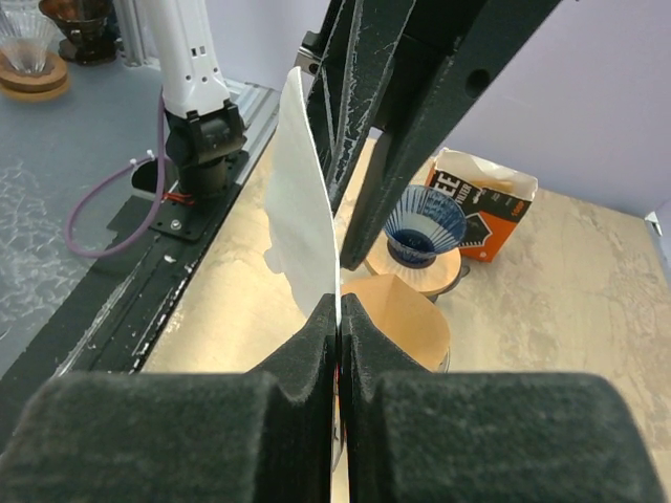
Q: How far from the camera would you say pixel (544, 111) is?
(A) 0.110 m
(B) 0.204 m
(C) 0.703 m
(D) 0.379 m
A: (C)
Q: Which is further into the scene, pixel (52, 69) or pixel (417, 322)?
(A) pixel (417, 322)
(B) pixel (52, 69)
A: (B)
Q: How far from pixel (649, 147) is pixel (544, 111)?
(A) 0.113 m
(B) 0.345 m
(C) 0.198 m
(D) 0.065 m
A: (C)
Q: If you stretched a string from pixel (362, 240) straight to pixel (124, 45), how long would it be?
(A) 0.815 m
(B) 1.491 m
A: (A)
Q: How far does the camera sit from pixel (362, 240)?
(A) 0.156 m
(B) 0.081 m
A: (A)
